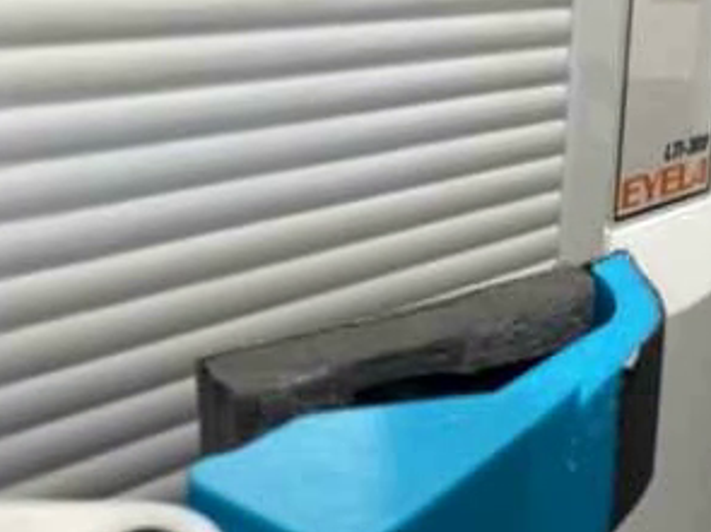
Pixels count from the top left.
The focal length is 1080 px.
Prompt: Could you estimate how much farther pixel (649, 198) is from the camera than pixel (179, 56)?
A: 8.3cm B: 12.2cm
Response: A

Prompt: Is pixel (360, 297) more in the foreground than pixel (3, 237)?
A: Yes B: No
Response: B

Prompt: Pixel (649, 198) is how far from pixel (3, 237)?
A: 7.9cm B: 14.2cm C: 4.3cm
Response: B

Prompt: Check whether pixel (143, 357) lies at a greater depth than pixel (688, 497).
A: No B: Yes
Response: A

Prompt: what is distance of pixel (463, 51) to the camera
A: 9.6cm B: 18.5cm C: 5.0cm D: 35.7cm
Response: B

